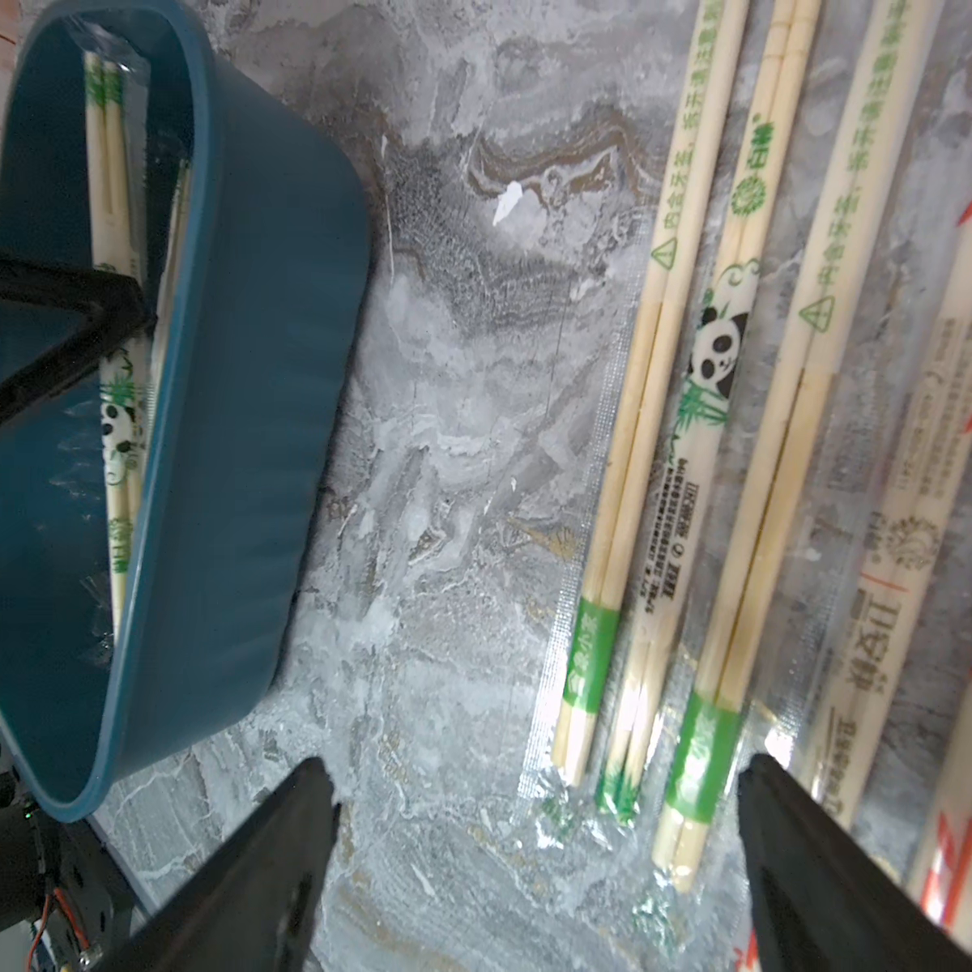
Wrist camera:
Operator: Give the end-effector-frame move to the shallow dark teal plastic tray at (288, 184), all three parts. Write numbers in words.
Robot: Left by seven centimetres, up by nine centimetres and forward by eleven centimetres
